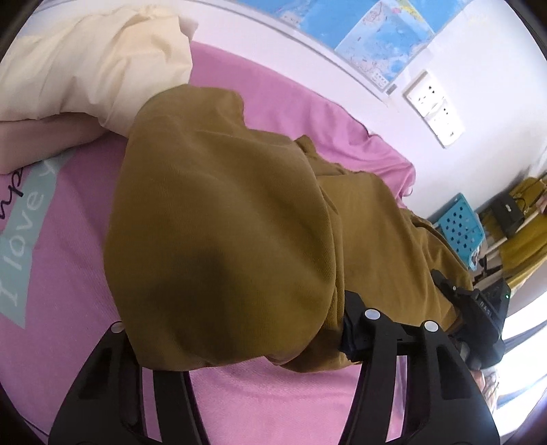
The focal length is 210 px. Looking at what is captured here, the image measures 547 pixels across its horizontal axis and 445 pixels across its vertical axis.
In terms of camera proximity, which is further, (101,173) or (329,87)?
(329,87)

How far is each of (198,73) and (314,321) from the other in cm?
34.4

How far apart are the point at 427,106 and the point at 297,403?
54.8 centimetres

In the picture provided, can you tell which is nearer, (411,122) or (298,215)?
(298,215)

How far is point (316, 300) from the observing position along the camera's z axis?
7.4 cm

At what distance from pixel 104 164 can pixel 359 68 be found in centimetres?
40.0

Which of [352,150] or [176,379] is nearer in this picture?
[176,379]

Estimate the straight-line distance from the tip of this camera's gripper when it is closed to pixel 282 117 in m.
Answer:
0.30

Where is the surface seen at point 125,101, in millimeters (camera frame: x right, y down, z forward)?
(-119, -97, 116)

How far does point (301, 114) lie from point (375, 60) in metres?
0.18

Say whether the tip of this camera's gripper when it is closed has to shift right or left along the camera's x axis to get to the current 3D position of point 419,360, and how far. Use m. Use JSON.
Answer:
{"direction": "right", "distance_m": 0.052}

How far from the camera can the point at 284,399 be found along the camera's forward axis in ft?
0.40

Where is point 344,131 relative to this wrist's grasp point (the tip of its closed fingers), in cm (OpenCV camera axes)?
(13.8, -21.2, 24.1)

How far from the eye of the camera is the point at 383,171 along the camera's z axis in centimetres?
44.2

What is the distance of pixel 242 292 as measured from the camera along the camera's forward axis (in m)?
0.06

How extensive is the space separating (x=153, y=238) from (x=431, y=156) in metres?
0.63

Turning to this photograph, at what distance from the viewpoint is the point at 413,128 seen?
0.38m

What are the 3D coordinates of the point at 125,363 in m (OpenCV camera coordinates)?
(-0.051, 0.048, 0.046)

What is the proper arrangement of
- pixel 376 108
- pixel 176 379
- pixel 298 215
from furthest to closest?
1. pixel 376 108
2. pixel 298 215
3. pixel 176 379

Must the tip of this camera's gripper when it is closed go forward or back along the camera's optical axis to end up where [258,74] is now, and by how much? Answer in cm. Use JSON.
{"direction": "forward", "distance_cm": 14.6}

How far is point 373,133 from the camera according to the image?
1.295 ft

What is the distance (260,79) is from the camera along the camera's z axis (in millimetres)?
283

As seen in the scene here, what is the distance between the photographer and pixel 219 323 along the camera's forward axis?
2.32 inches

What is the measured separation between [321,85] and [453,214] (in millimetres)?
735

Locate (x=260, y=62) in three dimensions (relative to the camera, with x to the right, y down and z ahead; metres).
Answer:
(-0.022, -0.259, 0.269)

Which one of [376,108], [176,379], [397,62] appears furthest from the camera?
[376,108]

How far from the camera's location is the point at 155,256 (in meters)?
0.06
